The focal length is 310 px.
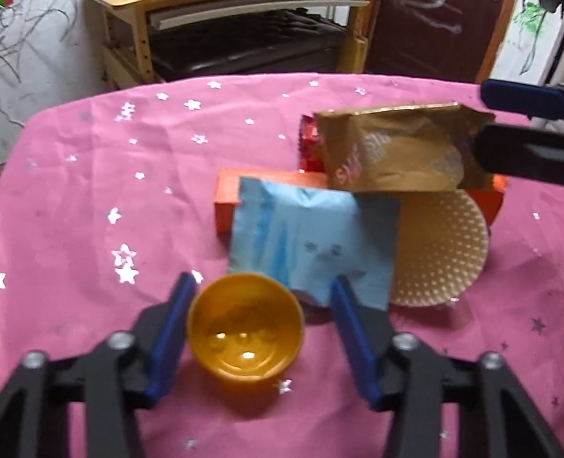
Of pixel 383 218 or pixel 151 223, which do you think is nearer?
pixel 383 218

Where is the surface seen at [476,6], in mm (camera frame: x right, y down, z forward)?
(1066, -1142, 1062)

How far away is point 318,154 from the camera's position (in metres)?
0.155

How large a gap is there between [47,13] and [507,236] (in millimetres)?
1504

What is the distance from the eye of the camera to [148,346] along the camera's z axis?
0.252 feet

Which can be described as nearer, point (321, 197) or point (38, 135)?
point (321, 197)

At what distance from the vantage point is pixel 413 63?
1595mm

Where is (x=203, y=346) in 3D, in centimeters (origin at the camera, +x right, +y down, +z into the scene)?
(-2.9, 4.5, 10.9)

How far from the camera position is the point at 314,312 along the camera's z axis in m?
0.133

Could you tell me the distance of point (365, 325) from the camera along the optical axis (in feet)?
0.293

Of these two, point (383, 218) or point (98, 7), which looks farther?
point (98, 7)

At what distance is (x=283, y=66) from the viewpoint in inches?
42.52

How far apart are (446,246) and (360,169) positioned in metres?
0.053

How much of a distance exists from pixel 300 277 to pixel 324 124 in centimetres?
7.0

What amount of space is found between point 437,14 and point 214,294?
6.330ft

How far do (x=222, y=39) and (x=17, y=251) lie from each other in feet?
3.658

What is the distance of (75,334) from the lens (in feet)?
0.359

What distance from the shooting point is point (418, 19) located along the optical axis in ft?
4.539

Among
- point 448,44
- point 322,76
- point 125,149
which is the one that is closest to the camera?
point 125,149

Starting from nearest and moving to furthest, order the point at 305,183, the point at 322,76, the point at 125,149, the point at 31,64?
the point at 305,183 → the point at 125,149 → the point at 322,76 → the point at 31,64

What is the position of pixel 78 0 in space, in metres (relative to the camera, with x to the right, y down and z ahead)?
(-0.823, -0.925, 0.785)

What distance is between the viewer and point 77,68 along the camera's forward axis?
1019 mm

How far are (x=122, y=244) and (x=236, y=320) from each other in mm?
71
